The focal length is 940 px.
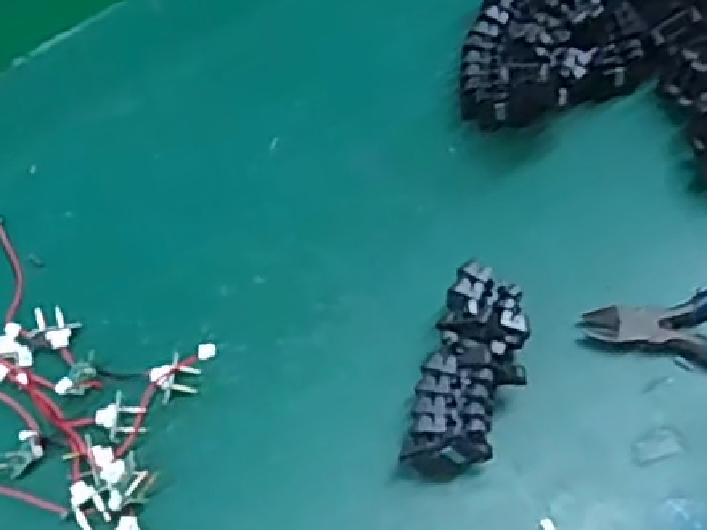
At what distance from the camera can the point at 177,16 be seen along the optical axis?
41.1 cm

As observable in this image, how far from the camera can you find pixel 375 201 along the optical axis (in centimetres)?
35.9

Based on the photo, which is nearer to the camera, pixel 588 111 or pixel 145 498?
pixel 145 498

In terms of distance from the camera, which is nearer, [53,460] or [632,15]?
[53,460]

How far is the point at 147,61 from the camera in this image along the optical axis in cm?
39.9

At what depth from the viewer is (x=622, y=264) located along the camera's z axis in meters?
0.34

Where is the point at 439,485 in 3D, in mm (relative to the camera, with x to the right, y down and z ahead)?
(28, 72, 305)

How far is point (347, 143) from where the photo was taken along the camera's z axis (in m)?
0.37

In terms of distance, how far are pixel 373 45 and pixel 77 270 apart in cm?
15.6

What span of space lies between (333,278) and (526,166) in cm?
9.0

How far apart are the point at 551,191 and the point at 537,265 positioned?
0.115ft

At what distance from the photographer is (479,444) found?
28.9cm

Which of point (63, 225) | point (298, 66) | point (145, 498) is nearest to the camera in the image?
point (145, 498)

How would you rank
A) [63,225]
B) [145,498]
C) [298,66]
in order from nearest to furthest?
[145,498], [63,225], [298,66]

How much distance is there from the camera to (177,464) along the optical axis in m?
0.31

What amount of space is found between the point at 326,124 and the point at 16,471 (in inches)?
6.89

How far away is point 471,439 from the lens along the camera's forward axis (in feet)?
0.94

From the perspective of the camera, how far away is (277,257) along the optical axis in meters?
0.35

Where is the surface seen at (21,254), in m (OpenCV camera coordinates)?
(-0.123, -0.004, 0.350)

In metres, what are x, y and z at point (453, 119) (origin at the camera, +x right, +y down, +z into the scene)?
(0.040, -0.059, 0.377)

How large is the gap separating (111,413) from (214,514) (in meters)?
0.05

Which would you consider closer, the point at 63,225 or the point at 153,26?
the point at 63,225

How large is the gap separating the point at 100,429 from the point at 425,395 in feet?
0.35
